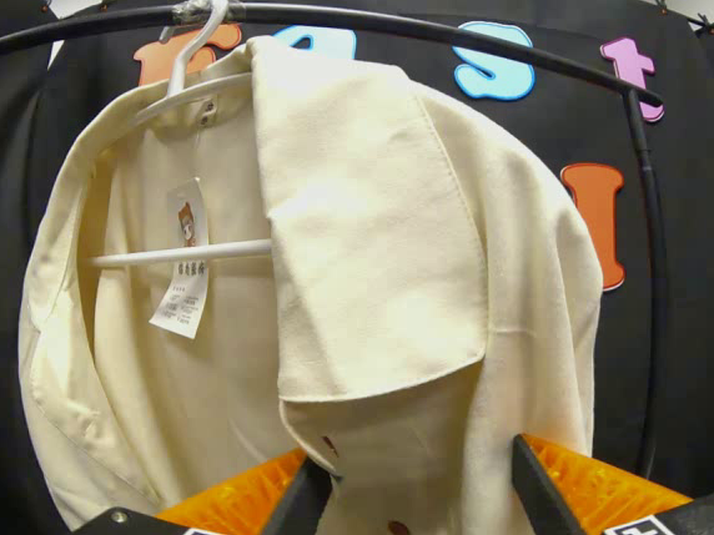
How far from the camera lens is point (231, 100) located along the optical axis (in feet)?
0.676

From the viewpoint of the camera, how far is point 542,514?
0.090 metres

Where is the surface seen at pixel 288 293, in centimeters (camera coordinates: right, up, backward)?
(-2.1, -0.9, -12.0)

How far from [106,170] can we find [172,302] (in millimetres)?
115

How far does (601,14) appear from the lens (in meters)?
0.876

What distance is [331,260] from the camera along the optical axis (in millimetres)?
122

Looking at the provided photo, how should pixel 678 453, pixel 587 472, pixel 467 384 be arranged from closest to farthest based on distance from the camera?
pixel 587 472 < pixel 467 384 < pixel 678 453

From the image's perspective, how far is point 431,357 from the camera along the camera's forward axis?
0.118m

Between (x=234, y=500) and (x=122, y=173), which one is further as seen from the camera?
(x=122, y=173)

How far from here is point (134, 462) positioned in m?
0.200

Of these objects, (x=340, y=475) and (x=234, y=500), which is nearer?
(x=234, y=500)

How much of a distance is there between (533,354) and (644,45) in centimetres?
144.7

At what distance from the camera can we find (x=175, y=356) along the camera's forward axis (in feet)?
0.771

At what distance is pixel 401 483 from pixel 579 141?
0.973 meters

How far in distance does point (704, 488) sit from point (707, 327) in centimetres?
73.0

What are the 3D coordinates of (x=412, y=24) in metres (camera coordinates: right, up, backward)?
(0.037, 0.218, -0.259)

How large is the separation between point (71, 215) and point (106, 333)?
0.089 m

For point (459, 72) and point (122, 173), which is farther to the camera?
point (459, 72)

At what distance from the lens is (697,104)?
84.9 cm

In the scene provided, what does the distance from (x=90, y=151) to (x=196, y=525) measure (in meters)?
0.240

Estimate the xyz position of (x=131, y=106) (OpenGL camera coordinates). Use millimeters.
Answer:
(-154, 117, -213)

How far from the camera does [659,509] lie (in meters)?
0.063

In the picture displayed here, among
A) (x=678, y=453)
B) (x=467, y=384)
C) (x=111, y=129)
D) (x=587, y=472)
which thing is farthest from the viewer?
(x=678, y=453)
